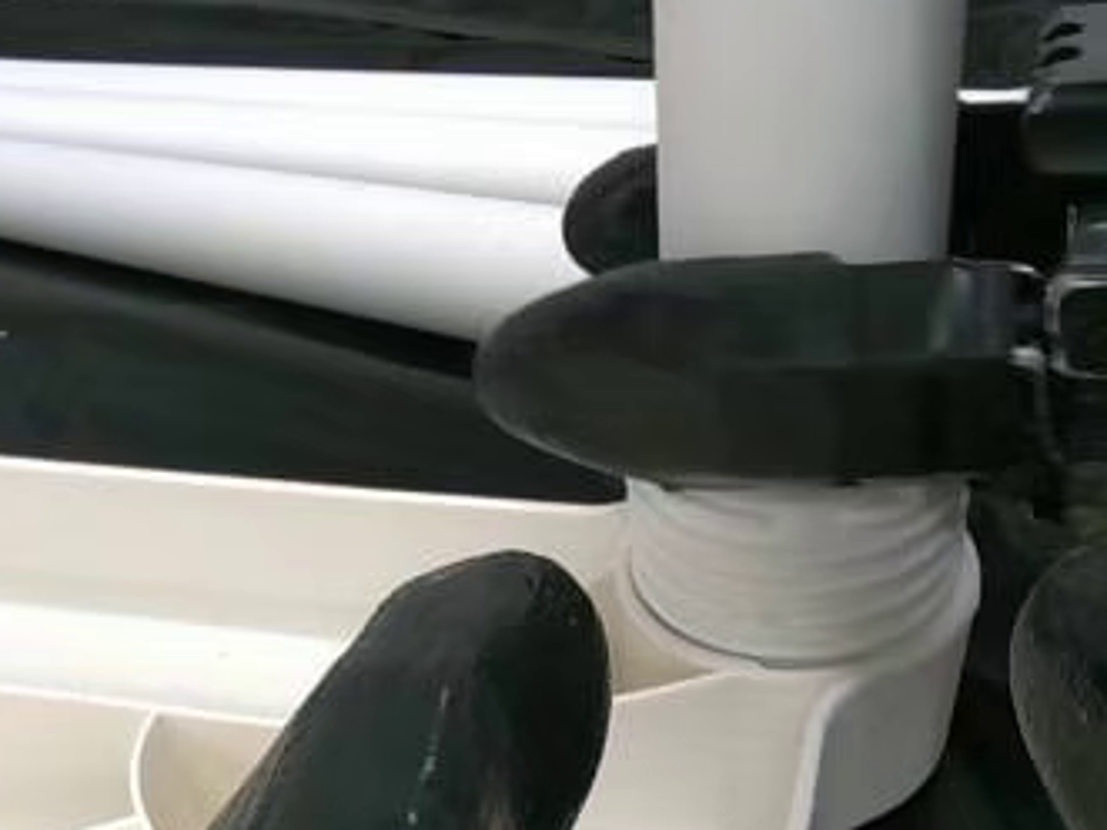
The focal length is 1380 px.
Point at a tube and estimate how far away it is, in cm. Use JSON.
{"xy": [423, 259], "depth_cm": 29.5}
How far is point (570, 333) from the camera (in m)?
0.149
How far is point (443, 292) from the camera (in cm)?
29.4
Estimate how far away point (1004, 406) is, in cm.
14.1
